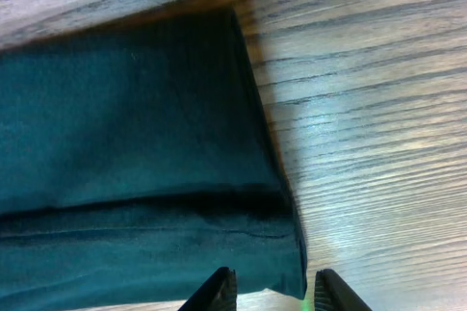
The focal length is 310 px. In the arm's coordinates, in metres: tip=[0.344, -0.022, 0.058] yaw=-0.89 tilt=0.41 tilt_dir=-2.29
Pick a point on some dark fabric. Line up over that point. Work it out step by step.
Dark fabric: at (130, 196)
Where the gripper would land: (264, 151)
Gap right in the picture ≈ -0.066 m
Gap up in the picture ≈ -0.028 m
Picture right, in the arm's axes = (cos(yaw), sin(yaw)) = (cos(-0.89), sin(-0.89)) = (0.629, -0.777)
Picture up, in the arm's axes = (-sin(yaw), cos(yaw)) = (0.777, 0.629)
Move = gap right * picture right + gap up * picture up = -0.066 * (0.629, -0.777) + (-0.028) * (0.777, 0.629) = (-0.063, 0.034) m
New position = tip + move = (0.344, -0.022) + (-0.063, 0.034) = (0.281, 0.012) m
Distance to move = sqrt((-0.063)^2 + 0.034^2) = 0.072 m
Lined up to begin with (within 0.02 m)? 0.072 >= 0.02, so no
